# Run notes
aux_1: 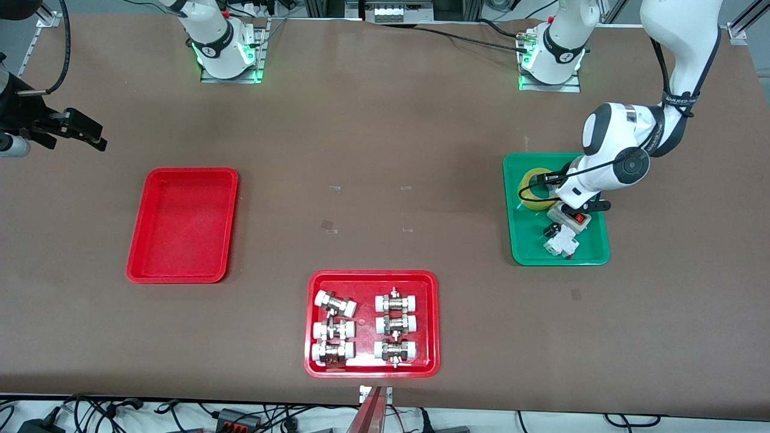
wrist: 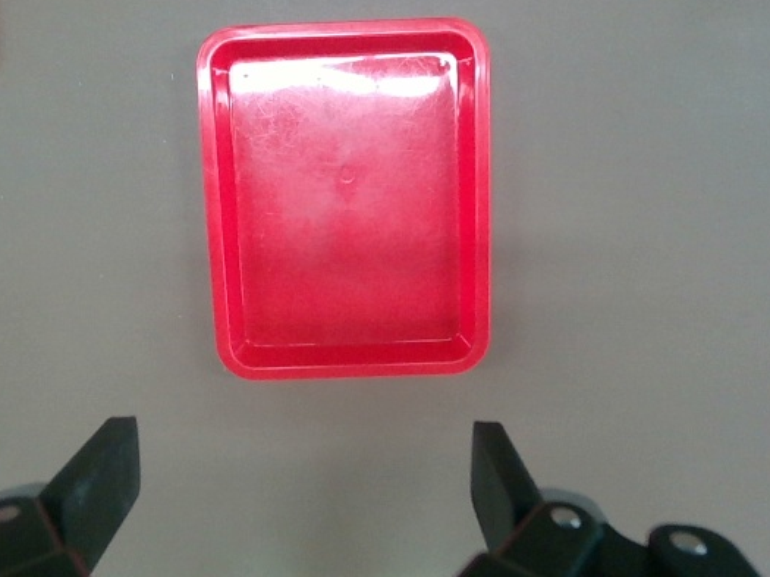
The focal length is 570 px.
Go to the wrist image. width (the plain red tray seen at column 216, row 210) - 26.7 cm
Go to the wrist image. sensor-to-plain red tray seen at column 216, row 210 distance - 53.2 cm
